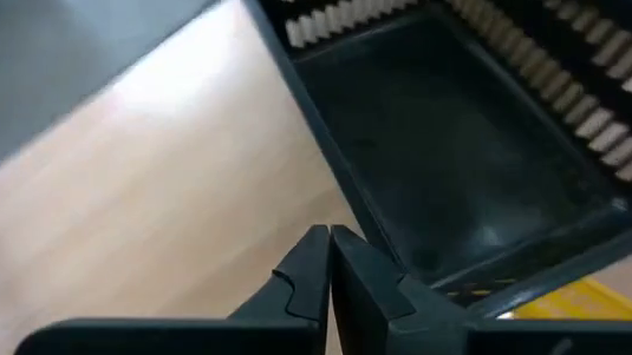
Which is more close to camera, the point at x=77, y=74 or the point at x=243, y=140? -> point at x=243, y=140
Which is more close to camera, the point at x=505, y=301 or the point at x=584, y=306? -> point at x=505, y=301
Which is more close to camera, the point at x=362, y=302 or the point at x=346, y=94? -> point at x=362, y=302
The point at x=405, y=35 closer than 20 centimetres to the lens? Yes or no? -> no
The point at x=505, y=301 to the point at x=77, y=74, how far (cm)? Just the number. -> 174.4
